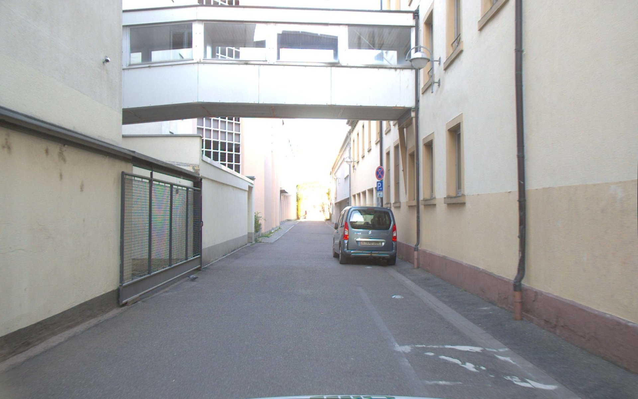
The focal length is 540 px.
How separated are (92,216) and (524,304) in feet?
19.9

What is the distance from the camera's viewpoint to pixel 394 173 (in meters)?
20.8

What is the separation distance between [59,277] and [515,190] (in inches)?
253

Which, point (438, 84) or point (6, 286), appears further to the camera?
point (438, 84)

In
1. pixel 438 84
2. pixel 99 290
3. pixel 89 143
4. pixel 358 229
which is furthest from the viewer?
pixel 358 229

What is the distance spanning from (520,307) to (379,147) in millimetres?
18054

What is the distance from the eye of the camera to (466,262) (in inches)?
432

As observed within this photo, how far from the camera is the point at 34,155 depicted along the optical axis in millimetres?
5678

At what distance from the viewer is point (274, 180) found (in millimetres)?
42435

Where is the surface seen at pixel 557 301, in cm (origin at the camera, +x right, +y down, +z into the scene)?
(293, 125, 673)

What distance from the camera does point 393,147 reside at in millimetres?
20826

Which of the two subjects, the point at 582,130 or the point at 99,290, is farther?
the point at 99,290

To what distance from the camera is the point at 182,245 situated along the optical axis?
14191 millimetres

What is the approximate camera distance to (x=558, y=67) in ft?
22.1

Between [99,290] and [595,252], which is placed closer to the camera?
[595,252]

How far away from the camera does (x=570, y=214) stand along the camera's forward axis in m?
6.45

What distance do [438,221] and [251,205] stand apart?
1502 centimetres

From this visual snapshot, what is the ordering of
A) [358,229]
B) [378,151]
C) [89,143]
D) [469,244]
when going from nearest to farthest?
[89,143] → [469,244] → [358,229] → [378,151]

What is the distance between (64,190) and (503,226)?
650cm

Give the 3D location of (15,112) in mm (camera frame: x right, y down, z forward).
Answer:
(-3075, -797, 5339)

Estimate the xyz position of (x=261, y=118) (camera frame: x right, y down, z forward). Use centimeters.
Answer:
(-205, -244, 1759)

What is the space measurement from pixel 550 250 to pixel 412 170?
34.3 ft

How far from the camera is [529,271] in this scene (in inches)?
306
